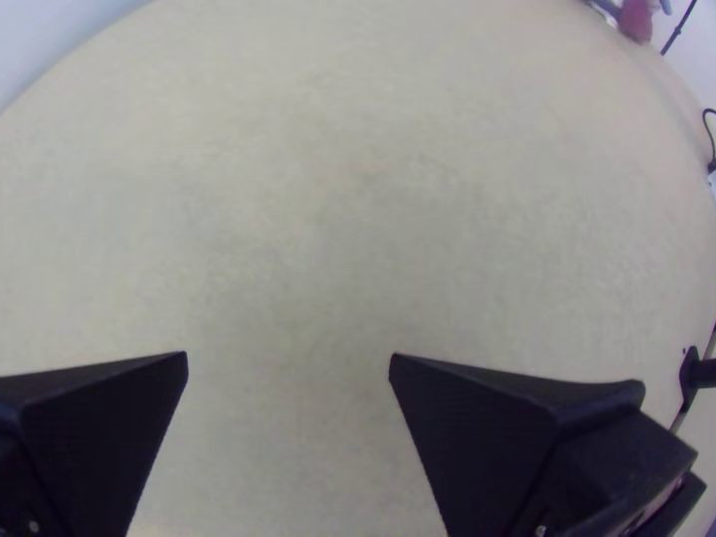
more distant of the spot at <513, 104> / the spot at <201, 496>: the spot at <513, 104>
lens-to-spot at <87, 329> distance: 18.6 cm
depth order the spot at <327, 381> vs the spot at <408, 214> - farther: the spot at <408, 214>
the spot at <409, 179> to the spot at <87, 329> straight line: 25.5 cm
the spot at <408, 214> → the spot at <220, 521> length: 23.6 cm
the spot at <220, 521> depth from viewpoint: 16.1 cm
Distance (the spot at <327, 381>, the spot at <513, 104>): 27.7 cm
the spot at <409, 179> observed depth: 23.3 cm
